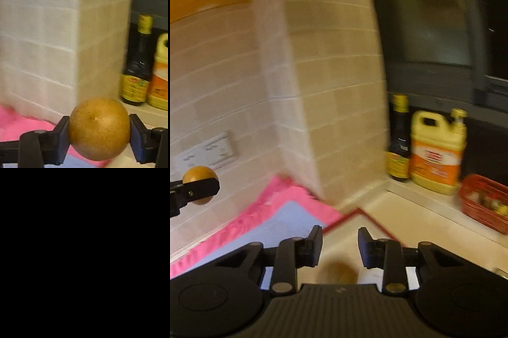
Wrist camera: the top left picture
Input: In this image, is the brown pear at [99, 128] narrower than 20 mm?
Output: No.
